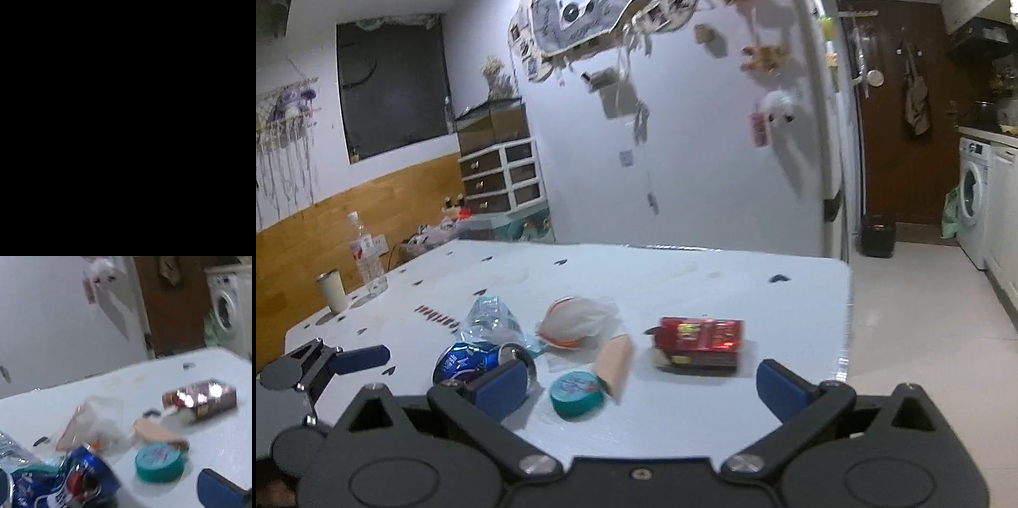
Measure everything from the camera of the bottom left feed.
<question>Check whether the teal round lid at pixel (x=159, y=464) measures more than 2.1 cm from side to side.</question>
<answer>yes</answer>
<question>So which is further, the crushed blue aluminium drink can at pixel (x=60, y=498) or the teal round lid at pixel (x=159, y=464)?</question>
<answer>The teal round lid is further.</answer>
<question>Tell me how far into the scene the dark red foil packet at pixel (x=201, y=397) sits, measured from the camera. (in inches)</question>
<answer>Roughly 14.2 in from the viewpoint.</answer>
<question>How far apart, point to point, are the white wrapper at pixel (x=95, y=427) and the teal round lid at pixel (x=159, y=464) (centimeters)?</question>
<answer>It comes to 9.8 cm.</answer>
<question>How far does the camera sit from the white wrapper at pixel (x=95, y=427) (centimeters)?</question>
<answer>It's 34.3 cm away.</answer>
